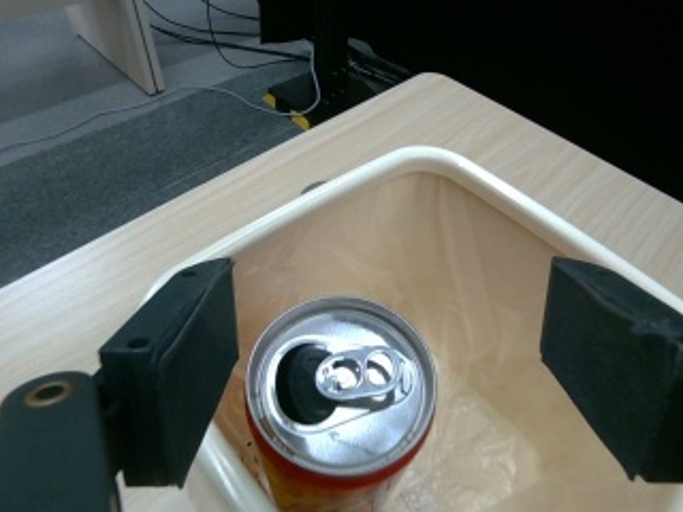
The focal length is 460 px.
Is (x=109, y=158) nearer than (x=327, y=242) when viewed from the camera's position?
No

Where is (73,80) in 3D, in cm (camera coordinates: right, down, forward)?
(-89.5, -59.0, 157.1)

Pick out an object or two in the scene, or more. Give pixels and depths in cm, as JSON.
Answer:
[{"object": "thin plastic liner", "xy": [438, 278], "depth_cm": 24.7}, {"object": "can", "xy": [342, 387], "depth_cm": 13.0}]

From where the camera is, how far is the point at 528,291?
8.25 inches

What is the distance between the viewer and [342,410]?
127 mm

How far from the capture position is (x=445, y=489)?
0.807ft

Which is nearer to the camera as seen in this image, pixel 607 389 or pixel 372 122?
pixel 607 389

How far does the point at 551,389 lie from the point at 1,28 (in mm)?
2229

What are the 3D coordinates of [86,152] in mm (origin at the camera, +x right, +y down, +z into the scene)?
(-732, -298, 1350)

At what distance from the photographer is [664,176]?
2.614 feet

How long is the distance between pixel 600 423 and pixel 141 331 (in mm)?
77

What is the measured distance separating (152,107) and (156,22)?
57.7cm

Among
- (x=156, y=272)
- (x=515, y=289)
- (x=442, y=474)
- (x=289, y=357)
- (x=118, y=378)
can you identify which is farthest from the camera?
(x=156, y=272)

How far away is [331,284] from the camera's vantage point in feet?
0.721

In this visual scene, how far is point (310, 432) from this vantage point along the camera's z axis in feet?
0.404

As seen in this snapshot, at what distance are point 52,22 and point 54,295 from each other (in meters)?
1.962

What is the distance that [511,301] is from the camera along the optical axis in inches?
8.67

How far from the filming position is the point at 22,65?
1.611 m
